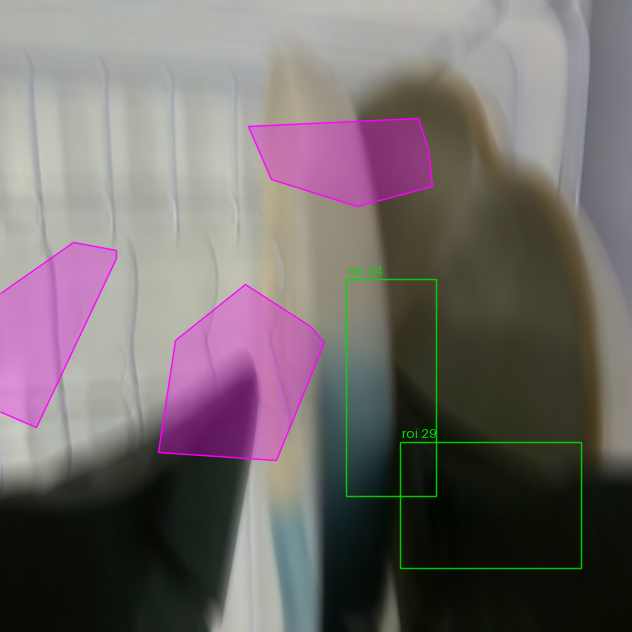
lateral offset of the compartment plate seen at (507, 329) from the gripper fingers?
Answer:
Right by 4.6 centimeters
